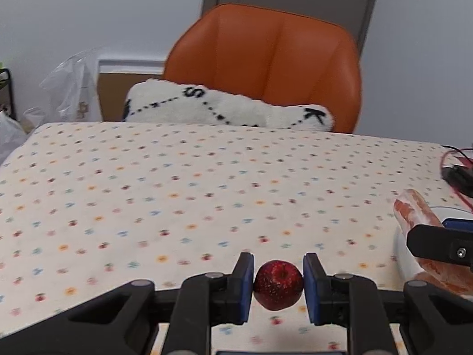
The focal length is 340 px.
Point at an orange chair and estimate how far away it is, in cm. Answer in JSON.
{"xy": [266, 61], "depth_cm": 79.1}
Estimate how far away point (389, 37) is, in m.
1.489
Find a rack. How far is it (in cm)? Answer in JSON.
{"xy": [12, 94], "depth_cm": 128.6}
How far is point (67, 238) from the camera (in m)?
0.241
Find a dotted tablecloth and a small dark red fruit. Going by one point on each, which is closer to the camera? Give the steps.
Dotted tablecloth: at (149, 196), depth ≈ 31.5 cm
Small dark red fruit: at (278, 285), depth ≈ 12.8 cm
Compare the depths: 12.8 < 31.5
Closer to the camera: small dark red fruit
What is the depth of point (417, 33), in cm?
129.8
